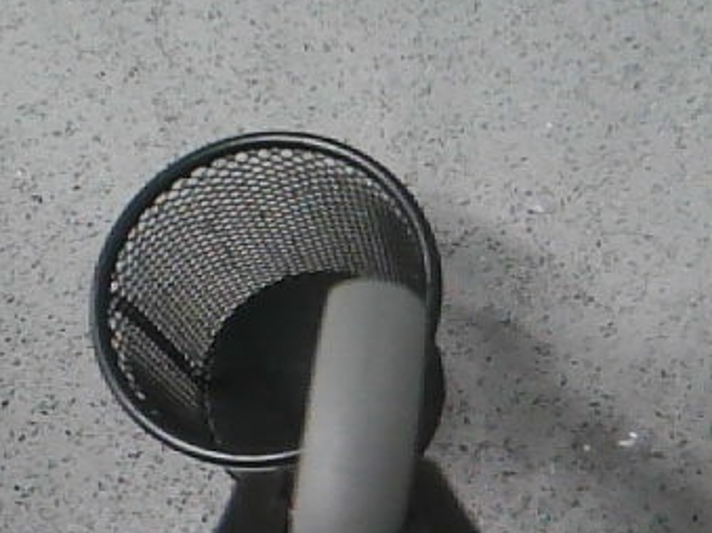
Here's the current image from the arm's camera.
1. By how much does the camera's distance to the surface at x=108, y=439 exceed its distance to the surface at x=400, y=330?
The surface at x=108, y=439 is farther from the camera than the surface at x=400, y=330 by 24.4 cm.
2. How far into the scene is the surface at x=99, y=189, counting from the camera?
The camera depth at the surface at x=99, y=189 is 38.0 cm.
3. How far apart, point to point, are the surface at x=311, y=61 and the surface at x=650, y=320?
Measured in 3D, the distance from the surface at x=311, y=61 to the surface at x=650, y=320 is 15.7 cm.
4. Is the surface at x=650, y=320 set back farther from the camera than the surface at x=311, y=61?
No.
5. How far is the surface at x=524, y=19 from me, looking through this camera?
The surface at x=524, y=19 sits 38.7 cm from the camera.
